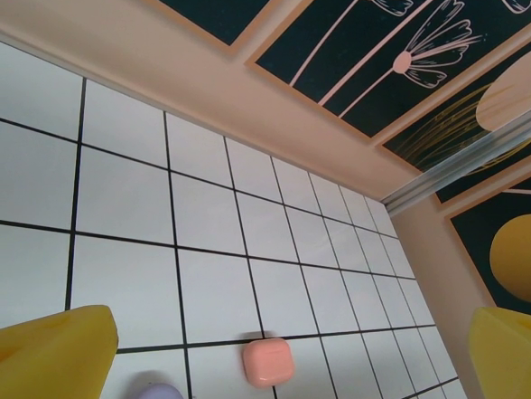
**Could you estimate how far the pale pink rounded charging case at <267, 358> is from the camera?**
It's about 359 mm away.

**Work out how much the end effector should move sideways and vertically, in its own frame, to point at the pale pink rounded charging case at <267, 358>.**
Move 22 mm to the left and 237 mm down.

